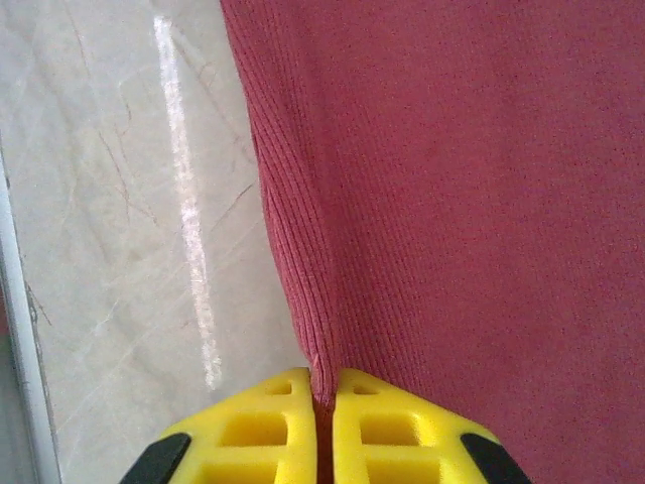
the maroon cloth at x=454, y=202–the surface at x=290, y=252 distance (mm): 58
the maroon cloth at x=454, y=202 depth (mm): 118
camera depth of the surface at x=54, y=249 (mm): 130
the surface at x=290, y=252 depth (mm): 87
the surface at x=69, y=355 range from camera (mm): 133
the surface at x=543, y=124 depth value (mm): 117
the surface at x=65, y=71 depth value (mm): 126
